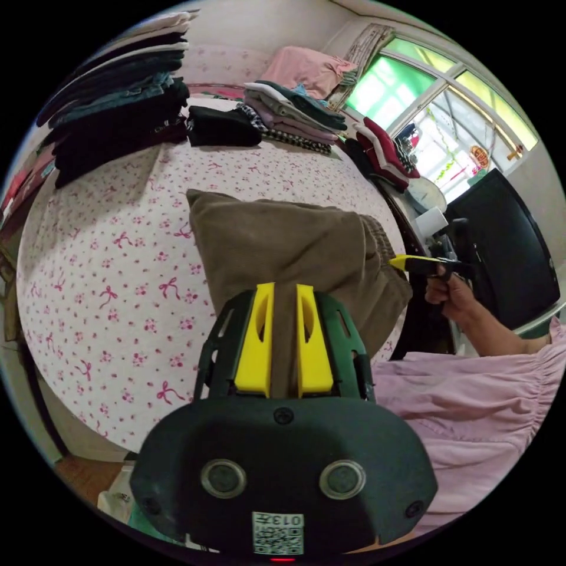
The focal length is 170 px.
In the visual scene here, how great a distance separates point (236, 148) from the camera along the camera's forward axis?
1.381ft

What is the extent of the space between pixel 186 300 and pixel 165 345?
0.079 m

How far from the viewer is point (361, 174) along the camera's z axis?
784 mm

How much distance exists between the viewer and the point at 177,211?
276mm

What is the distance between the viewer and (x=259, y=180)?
40.1 centimetres

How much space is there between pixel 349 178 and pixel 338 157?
8.36 inches

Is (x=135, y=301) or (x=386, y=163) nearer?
(x=135, y=301)

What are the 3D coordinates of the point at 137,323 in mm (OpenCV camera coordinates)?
(-226, 55, 191)

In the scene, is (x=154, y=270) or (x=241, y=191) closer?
(x=154, y=270)

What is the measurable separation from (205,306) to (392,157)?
1057 millimetres

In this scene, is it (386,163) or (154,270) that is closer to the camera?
(154,270)

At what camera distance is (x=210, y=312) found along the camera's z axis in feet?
0.812

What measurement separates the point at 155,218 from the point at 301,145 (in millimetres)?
695

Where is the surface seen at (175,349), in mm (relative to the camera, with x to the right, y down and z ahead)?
(-162, 93, 207)

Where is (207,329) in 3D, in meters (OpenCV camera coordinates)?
(-0.120, 0.065, 0.237)

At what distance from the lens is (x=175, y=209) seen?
0.904ft

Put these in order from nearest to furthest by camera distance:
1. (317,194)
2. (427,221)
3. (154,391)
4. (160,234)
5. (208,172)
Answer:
(154,391) < (160,234) < (208,172) < (317,194) < (427,221)

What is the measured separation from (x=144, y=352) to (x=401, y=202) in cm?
134.6

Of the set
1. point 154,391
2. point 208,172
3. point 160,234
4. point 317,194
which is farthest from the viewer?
point 317,194

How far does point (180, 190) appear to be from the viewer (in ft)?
0.960

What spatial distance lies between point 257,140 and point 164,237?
0.475m

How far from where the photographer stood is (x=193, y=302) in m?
0.242

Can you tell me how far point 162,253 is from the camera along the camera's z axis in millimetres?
241
